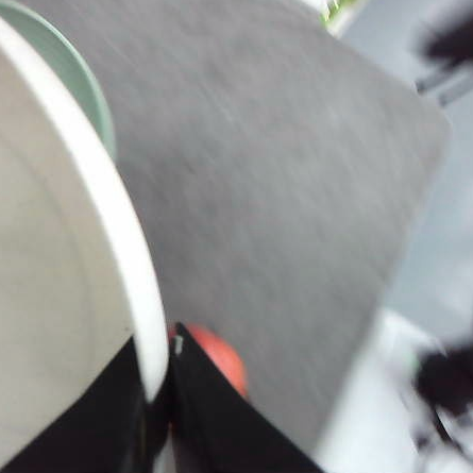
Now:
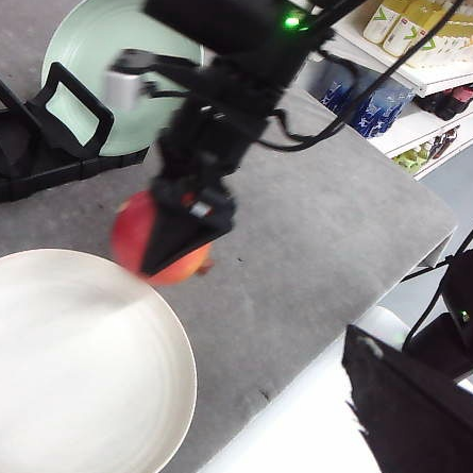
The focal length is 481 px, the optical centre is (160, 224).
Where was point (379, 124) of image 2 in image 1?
out of view
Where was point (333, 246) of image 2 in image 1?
[321, 250]
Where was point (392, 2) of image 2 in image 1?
out of view
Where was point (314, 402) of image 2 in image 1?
out of view
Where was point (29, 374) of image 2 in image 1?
out of view
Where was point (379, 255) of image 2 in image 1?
[375, 236]
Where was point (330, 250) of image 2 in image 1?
[318, 259]
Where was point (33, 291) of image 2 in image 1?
out of view
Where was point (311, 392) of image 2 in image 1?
out of view
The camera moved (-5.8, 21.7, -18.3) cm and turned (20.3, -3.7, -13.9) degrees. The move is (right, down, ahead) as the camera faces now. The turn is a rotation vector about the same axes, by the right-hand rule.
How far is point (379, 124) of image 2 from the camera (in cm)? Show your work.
Match in image 1: out of view, so can't triangulate
Depth ≈ 191.2 cm
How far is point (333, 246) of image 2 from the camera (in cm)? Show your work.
Match in image 1: (321, 250)
Lens distortion: small
Without the rotation = (321, 250) rotated by (-20.3, 3.7, 13.9) degrees = (340, 483)
Shift in y = 483 - 246 = 237 px
Pixels from centre = 483 - 224 = 259 px
Depth = (focal length · move down - pixels from centre · move ahead) / shift = (481 · 21.7 - 259 · (-18.3)) / 237 = (10437.7 - (-4739.7)) / 237 = 15177.4 / 237 = 64.0 cm
